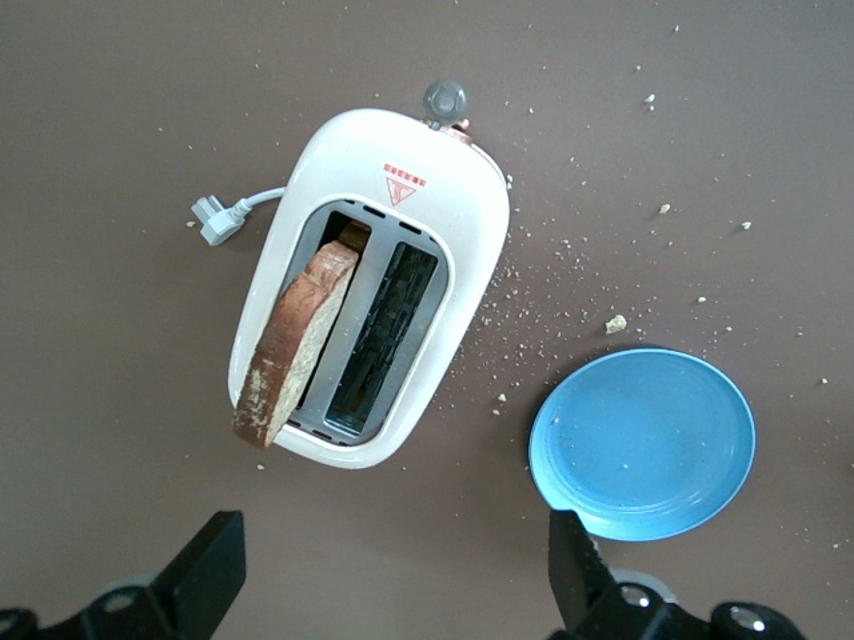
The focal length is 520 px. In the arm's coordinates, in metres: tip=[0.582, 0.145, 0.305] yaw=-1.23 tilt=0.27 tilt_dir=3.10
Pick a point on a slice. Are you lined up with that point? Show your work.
Slice: pixel (307, 310)
Where the gripper would land: (440, 346)
Error right in the picture ≈ -0.056 m
Error up in the picture ≈ 0.040 m
Picture right, in the arm's axes = (cos(yaw), sin(yaw)) = (cos(-1.23), sin(-1.23)) = (0.334, -0.942)
Picture up, in the arm's axes = (-sin(yaw), cos(yaw)) = (0.942, 0.334)
Move = error right × picture right + error up × picture up = -0.056 × (0.334, -0.942) + 0.040 × (0.942, 0.334) = (0.019, 0.066) m
New position = tip + move = (0.582, 0.145) + (0.019, 0.066) = (0.601, 0.211) m
Length of the move = √(0.019² + 0.066²) = 0.069 m
Lined up (within 0.02 m)? 0.069 ≥ 0.02, so no
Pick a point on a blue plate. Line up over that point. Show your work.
Blue plate: pixel (645, 436)
Where the gripper would land: (440, 346)
Error right in the picture ≈ 0.178 m
Error up in the picture ≈ -0.146 m
Picture right, in the arm's axes = (cos(yaw), sin(yaw)) = (cos(-1.23), sin(-1.23)) = (0.334, -0.942)
Picture up, in the arm's axes = (-sin(yaw), cos(yaw)) = (0.942, 0.334)
Move = error right × picture right + error up × picture up = 0.178 × (0.334, -0.942) + (-0.146) × (0.942, 0.334) = (-0.078, -0.216) m
New position = tip + move = (0.582, 0.145) + (-0.078, -0.216) = (0.504, -0.071) m
Length of the move = √((-0.078)² + (-0.216)²) = 0.230 m
Already lined up (within 0.02 m)? 0.230 ≥ 0.02, so no
